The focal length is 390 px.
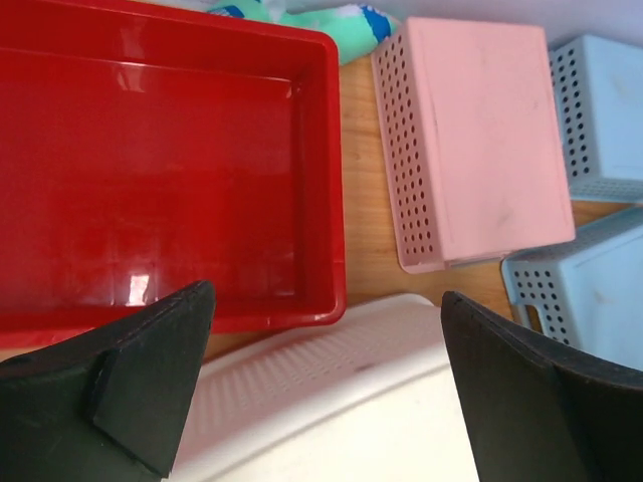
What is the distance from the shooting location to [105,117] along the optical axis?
39.8 centimetres

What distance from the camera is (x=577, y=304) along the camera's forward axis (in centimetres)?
46.3

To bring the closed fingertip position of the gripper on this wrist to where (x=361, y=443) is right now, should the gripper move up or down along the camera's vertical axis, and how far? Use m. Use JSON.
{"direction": "down", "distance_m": 0.114}

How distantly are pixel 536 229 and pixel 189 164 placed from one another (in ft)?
1.306

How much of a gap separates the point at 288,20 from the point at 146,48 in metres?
0.160

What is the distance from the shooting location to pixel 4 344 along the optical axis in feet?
0.991

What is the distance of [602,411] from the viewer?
61 millimetres

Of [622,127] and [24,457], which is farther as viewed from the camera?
[622,127]

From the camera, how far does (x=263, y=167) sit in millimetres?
445

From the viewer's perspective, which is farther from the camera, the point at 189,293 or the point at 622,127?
the point at 622,127

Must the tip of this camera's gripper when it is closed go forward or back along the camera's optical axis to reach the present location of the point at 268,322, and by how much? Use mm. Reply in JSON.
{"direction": "forward", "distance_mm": 210}

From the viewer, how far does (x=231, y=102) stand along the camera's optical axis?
0.437 metres

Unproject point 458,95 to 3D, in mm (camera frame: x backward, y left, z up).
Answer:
(-434, -146, 165)

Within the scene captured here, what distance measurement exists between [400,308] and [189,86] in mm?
331

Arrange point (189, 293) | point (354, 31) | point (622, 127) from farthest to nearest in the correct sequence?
1. point (622, 127)
2. point (354, 31)
3. point (189, 293)

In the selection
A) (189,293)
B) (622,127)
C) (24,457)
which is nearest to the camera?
(24,457)

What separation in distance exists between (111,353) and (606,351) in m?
0.560

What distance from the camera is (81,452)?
0.073 meters

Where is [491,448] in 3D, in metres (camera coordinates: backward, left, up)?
(-0.100, -0.042, -0.053)

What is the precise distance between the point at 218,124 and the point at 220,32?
9.5cm

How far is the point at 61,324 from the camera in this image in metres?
0.331

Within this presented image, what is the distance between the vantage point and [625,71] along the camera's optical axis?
52.6 centimetres

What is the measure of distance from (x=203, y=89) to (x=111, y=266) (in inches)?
8.34

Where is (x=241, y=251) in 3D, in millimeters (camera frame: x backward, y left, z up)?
(-431, 94, -8)

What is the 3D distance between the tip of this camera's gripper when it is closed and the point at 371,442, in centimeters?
16.3

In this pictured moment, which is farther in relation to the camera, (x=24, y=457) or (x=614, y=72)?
(x=614, y=72)

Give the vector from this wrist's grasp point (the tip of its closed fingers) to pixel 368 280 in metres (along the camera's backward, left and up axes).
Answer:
(-0.327, -0.050, -0.025)
